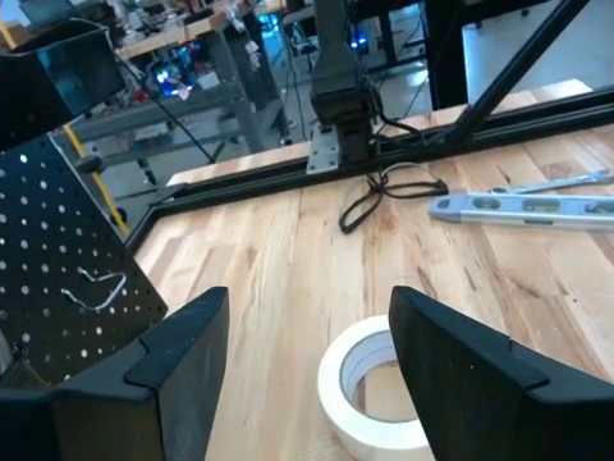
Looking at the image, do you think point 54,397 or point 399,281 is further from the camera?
point 399,281

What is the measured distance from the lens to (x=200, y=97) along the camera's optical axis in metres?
2.075

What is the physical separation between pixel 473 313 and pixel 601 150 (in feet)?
1.023

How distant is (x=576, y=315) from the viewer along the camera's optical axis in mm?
350

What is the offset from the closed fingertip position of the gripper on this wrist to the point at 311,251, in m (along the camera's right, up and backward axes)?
(0.002, -0.006, -0.409)

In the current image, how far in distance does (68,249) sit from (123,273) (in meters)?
0.068

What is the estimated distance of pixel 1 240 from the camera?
0.953 ft

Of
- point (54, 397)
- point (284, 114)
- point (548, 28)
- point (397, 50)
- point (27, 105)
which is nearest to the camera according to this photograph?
point (54, 397)

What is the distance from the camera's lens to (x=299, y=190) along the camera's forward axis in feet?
2.165

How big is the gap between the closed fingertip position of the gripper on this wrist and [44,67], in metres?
0.210

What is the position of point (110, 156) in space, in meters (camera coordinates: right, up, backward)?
(-1.325, 0.496, -2.706)

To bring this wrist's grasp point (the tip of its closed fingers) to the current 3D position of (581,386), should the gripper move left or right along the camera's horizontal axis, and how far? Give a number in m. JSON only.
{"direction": "right", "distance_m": 0.037}

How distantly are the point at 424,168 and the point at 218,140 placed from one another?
196.3cm

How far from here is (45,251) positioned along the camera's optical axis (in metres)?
0.323

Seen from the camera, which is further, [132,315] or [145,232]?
[145,232]

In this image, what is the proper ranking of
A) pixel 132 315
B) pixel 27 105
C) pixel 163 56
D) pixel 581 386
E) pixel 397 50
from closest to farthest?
1. pixel 581 386
2. pixel 27 105
3. pixel 132 315
4. pixel 163 56
5. pixel 397 50

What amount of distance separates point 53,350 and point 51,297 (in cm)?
4.2

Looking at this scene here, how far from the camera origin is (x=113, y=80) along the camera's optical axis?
0.272 m

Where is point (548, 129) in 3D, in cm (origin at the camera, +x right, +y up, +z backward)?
(32.9, 13.7, -58.7)

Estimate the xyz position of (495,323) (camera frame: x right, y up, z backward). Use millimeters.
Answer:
(161, -80, -364)

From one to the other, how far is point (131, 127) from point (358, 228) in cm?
219.0

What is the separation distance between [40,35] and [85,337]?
0.784 ft

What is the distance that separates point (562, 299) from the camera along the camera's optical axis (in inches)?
14.43

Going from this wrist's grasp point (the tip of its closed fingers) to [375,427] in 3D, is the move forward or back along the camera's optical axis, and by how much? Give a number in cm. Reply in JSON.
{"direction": "forward", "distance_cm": 16.6}

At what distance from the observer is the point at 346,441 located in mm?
289

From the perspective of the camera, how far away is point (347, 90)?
0.571m

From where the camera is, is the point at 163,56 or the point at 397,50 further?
the point at 397,50
